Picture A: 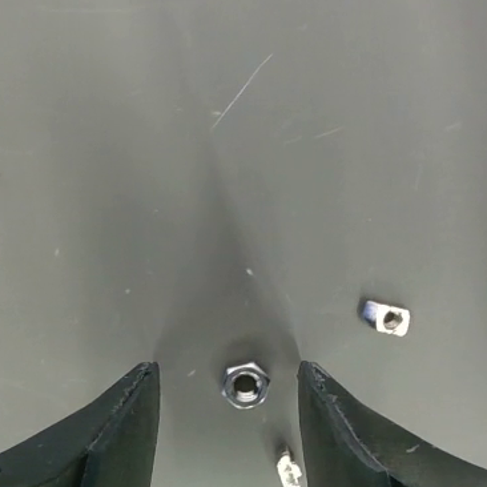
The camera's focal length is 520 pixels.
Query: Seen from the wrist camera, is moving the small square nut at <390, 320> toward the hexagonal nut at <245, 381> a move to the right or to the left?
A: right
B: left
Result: B
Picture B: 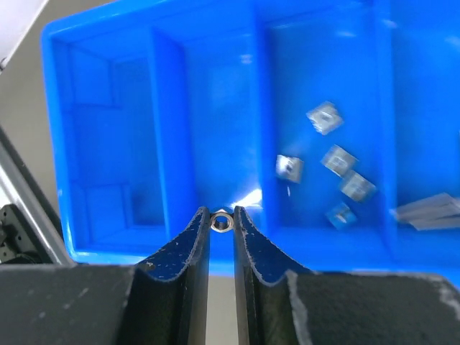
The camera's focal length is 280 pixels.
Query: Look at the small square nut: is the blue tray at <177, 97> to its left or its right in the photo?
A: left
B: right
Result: A
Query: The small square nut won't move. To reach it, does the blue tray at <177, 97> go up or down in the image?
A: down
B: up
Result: A
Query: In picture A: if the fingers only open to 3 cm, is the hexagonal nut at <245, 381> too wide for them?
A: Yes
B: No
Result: B
